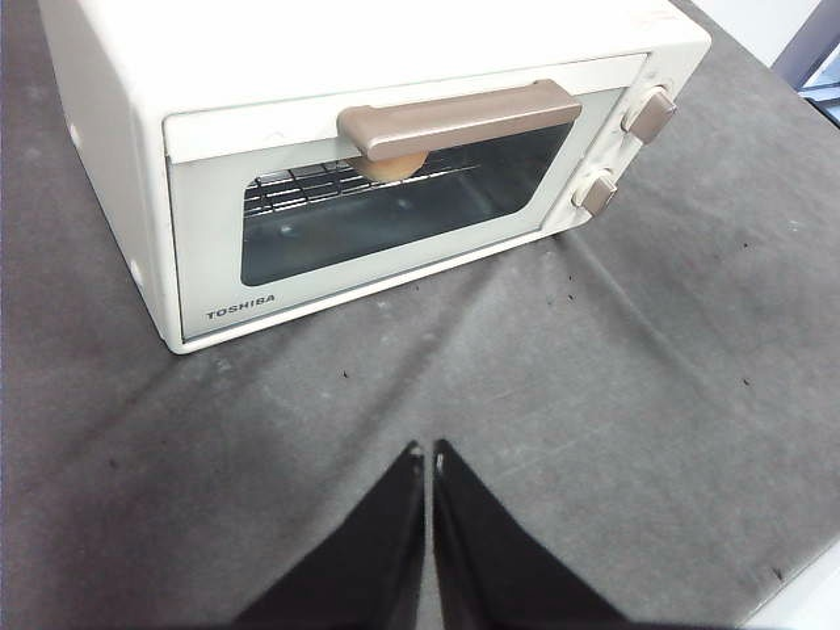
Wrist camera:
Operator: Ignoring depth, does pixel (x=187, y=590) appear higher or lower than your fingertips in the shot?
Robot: lower
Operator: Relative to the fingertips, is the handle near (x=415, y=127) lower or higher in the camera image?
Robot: higher
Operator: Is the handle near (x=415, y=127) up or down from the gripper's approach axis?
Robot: up
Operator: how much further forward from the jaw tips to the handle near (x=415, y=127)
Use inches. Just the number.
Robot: 6.6
